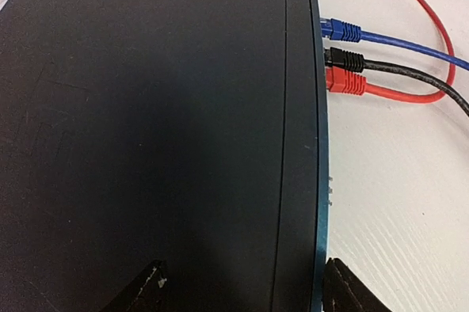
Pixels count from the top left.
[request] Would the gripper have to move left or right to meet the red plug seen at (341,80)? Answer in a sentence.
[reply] Horizontally, the red plug seen at (341,80) is offset from the gripper to the right.
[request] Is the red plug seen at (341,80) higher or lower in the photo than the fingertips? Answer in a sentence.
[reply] The red plug seen at (341,80) is higher in the photo.
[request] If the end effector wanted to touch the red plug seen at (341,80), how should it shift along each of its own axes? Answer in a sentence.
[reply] In the gripper's frame, the offset from the fingertips to the red plug seen at (341,80) is 5.4 cm right, 5.5 cm up and 8.2 cm forward.
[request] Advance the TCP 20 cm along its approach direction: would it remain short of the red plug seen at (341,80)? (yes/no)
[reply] No
